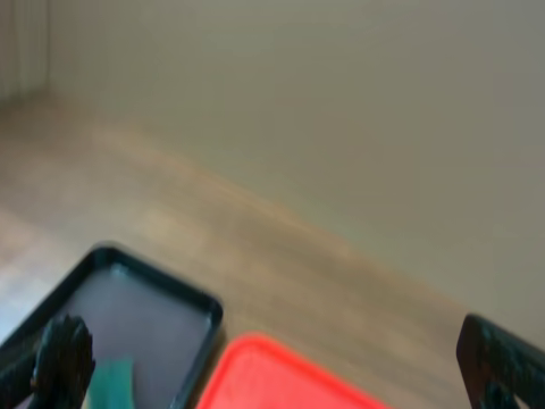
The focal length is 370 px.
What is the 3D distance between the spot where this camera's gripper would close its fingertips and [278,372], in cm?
42.8

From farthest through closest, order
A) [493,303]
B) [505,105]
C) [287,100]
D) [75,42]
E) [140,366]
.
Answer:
[493,303] → [75,42] → [287,100] → [505,105] → [140,366]

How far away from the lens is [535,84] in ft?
1.518

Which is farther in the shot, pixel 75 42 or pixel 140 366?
pixel 75 42

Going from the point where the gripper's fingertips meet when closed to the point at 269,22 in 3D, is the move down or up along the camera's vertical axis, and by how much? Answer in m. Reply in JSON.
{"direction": "up", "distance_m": 0.288}

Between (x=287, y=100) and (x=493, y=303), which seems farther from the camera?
(x=493, y=303)

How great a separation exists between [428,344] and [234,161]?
0.461m

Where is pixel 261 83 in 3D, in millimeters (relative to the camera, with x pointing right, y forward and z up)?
(-17, 571, 187)

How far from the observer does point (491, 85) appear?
0.478m

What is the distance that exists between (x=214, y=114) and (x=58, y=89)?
32.1 centimetres

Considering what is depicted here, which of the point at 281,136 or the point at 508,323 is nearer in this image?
the point at 281,136

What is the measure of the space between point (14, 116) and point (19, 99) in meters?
0.052

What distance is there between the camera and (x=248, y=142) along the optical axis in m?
0.644

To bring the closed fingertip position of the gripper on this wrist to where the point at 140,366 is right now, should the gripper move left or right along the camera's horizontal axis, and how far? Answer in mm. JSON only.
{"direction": "left", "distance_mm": 152}

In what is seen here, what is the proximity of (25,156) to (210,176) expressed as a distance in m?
0.298

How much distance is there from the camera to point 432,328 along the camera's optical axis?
643 mm

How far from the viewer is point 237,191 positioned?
70.1cm

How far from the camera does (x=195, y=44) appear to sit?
22.26 inches

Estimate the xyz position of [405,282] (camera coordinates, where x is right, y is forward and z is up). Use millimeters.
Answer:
(255, 701, -149)

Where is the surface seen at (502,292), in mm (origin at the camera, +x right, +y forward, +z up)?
(425, 673, -163)

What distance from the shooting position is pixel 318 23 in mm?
495

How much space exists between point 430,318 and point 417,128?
13.65 inches

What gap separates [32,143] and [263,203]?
1.319 ft

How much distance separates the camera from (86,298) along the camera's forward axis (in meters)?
0.454

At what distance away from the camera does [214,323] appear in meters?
0.486

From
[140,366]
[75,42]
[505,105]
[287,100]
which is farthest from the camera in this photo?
[75,42]

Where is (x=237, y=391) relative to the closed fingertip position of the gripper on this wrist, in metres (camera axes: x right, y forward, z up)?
(-0.042, 0.350, -0.193)
